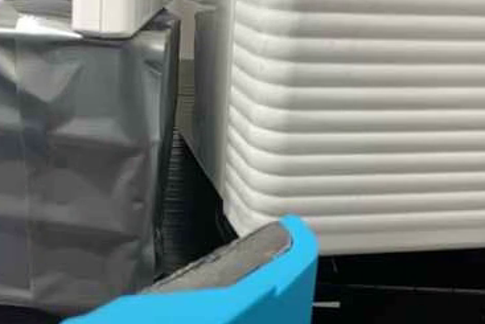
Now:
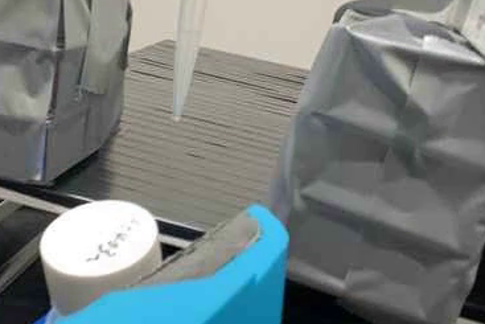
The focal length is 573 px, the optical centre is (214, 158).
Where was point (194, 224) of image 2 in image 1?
out of view
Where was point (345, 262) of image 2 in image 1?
[24, 271]
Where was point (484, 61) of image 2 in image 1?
[78, 35]
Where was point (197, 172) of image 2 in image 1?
out of view
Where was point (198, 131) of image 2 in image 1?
out of view
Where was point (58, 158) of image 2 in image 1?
out of view
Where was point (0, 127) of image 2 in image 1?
out of view
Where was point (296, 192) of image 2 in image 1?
out of view
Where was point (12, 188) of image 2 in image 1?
out of view
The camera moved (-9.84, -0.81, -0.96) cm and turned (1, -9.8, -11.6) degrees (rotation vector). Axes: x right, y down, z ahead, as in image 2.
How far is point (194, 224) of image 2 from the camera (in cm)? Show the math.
Match in image 1: out of view, so can't triangulate
Depth by eye: about 30.2 cm
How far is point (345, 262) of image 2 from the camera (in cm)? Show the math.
Match in image 1: (24, 271)
Lens distortion: small
Without the rotation = (24, 271) rotated by (-1, 9.8, 11.6) degrees = (108, 247)
Disparity in x = 108 - 345 = -237 px
Pixels from centre = 108 - 214 = -106 px
Depth = (focal length * move right - pixels from centre * move ahead) / disparity = (573 * (-9.84) - (-106) * (-0.96)) / (-237) = (-5638.32 - 101.76) / (-237) = -5740.08 / (-237) = 24.2 cm
